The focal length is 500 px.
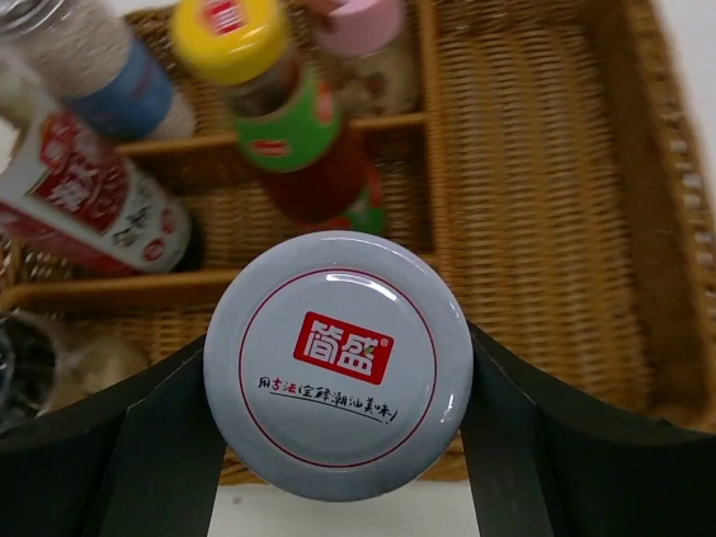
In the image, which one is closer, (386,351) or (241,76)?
(386,351)

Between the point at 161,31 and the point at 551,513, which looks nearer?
the point at 551,513

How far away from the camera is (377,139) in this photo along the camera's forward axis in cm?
29.7

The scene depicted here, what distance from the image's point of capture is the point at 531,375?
0.10 m

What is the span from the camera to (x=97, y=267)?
27.4cm

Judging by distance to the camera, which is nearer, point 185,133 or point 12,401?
point 12,401

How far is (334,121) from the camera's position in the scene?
0.637 ft

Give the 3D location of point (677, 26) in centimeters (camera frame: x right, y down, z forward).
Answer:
(21.4, -16.2, 32.9)

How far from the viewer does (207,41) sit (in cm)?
14.5

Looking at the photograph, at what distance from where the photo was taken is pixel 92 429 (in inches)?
2.85

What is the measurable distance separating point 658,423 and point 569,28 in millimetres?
331

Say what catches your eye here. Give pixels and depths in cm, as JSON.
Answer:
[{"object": "white-lidded jar", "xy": [339, 340], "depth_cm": 10.8}, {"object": "yellow-capped bottle", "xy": [229, 24], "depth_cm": 14.5}, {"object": "pink-capped bottle", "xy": [357, 3], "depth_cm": 23.8}]

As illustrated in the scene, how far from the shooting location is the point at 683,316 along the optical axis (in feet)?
0.78

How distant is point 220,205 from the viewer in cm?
34.6

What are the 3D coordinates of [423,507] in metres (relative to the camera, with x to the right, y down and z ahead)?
(0.037, 0.134, 0.278)

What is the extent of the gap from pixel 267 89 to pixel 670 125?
21.3 cm

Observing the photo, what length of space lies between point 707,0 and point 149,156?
38.1 cm

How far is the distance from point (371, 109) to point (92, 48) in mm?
155
